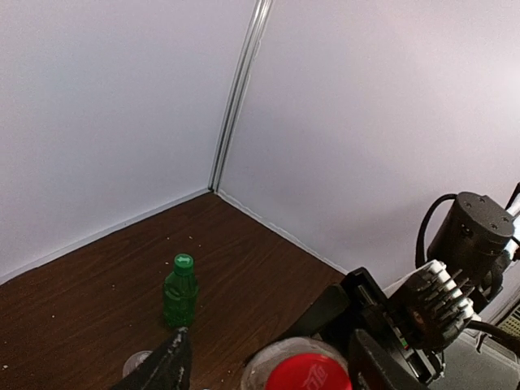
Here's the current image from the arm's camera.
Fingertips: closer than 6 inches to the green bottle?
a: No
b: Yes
a

